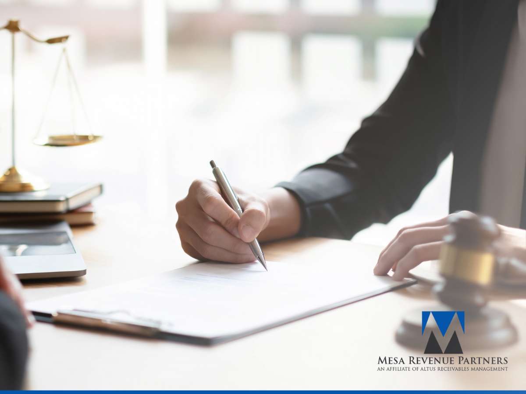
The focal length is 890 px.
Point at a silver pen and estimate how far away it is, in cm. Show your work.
Location: (236, 207)
Endpoints: (212, 160), (266, 269)
Size in pixels = √((266 - 212)² + (269 - 160)²) = 122 px
True size ≈ 12.0 cm
Depth = focal length · true size / size in pixels = 890 · 12.0 / 122 = 87.5 cm
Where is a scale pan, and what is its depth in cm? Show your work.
Location: (67, 140)
Endpoints: (33, 142), (101, 138)
Size in pixels = √((101 - 33)² + (142 - 138)²) = 68 px
True size ≈ 8.8 cm
Depth = focal length · true size / size in pixels = 890 · 8.8 / 68 = 115.2 cm
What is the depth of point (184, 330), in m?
0.65
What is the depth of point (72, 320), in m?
0.67
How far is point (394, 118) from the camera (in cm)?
112.9
